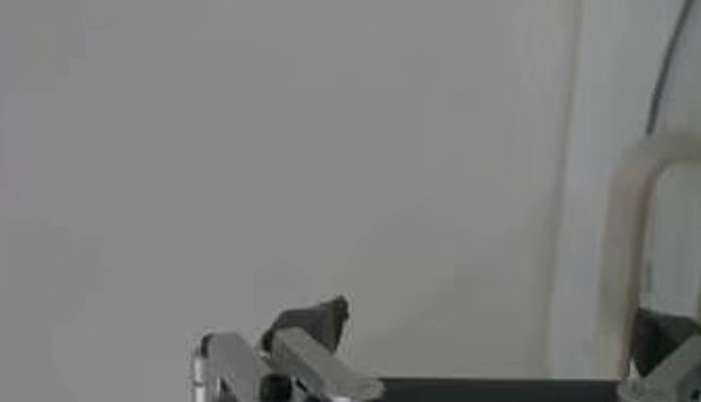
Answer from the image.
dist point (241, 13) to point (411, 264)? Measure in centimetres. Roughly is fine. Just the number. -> 22
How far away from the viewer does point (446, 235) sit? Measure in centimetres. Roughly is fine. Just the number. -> 52
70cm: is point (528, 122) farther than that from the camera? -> No.
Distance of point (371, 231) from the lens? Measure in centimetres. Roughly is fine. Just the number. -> 52
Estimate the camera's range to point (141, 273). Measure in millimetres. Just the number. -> 544
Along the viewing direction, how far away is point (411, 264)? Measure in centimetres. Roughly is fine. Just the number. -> 52
